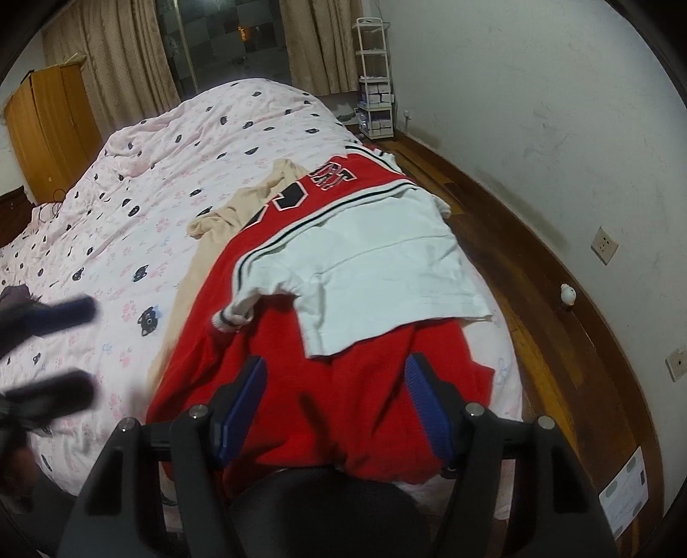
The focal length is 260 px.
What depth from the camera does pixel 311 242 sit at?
211 mm

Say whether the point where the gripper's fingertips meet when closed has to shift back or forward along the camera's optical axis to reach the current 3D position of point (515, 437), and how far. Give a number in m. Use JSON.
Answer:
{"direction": "back", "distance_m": 0.070}

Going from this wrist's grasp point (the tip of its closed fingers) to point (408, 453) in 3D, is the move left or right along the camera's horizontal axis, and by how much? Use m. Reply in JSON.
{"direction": "right", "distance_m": 0.038}

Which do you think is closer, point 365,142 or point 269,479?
point 269,479

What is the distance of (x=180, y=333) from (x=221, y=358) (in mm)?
54

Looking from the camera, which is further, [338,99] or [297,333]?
[338,99]

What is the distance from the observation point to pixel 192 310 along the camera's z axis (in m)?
0.200

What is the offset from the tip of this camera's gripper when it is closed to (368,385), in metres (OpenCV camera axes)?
(0.016, 0.016, 0.009)

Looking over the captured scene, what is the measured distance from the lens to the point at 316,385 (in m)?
0.149

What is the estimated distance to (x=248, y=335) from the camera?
17.3 cm

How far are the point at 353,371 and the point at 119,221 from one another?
60.5 cm

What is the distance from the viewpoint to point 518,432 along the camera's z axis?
0.061 m

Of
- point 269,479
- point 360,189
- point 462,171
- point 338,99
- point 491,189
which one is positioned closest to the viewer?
point 269,479

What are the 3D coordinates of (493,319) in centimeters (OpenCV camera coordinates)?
(11.6, 2.2, 17.3)

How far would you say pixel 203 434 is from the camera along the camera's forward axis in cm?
6.3

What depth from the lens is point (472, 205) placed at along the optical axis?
1.108 metres

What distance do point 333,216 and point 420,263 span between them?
0.092 metres

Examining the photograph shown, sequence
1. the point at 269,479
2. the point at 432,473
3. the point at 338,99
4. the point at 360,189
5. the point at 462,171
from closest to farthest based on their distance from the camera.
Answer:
the point at 432,473 < the point at 269,479 < the point at 360,189 < the point at 462,171 < the point at 338,99

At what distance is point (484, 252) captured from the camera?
914 mm

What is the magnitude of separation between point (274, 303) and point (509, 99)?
110.6 centimetres

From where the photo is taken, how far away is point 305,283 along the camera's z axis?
0.177m

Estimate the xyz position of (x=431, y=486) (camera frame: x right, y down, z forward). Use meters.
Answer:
(0.067, 0.141, 0.142)

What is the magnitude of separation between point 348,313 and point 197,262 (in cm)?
18.6

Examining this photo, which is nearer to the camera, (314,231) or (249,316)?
(249,316)

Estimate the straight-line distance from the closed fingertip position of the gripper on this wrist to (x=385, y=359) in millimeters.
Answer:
28

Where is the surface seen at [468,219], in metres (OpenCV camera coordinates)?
(0.585, -0.312, 1.050)

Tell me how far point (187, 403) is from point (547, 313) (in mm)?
988
